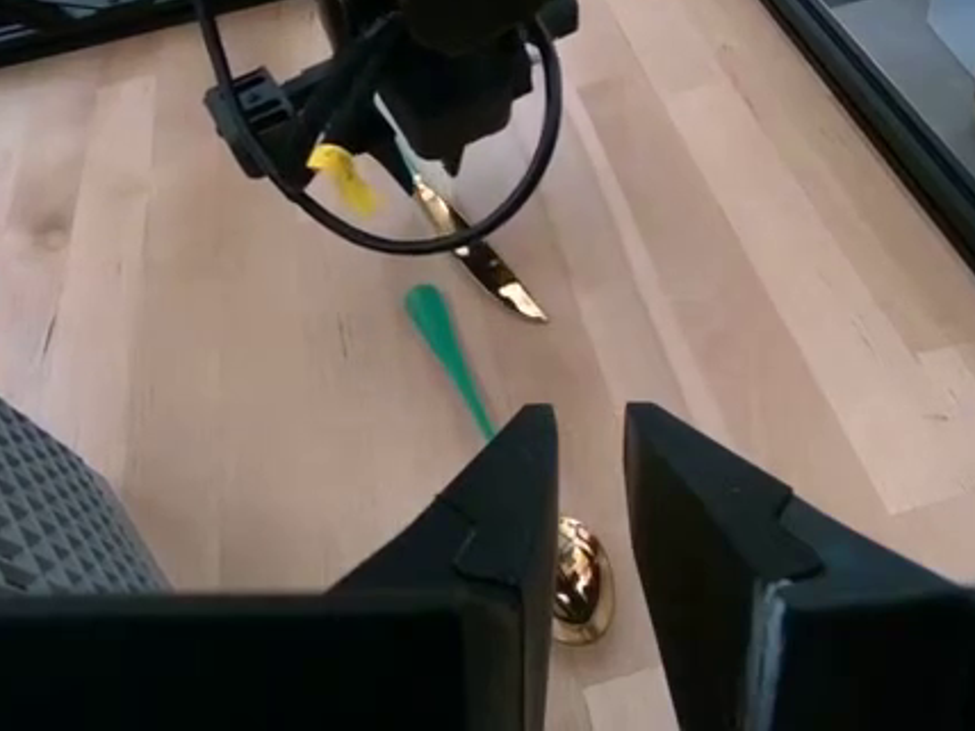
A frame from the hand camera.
which way should the gripper go, right or left, to give the teal handle more room?
A. left B. right
Answer: B
Measured from the camera's view, what's the offset of the teal handle near (427, 308) from the yellow tag near (331, 160) in left/right, up/down and forward/back?
A. 4 centimetres to the left, 7 centimetres up and 5 centimetres forward B. 4 centimetres to the left, 7 centimetres down and 5 centimetres forward C. 4 centimetres to the right, 7 centimetres down and 5 centimetres forward D. 4 centimetres to the right, 7 centimetres up and 5 centimetres forward
Answer: C
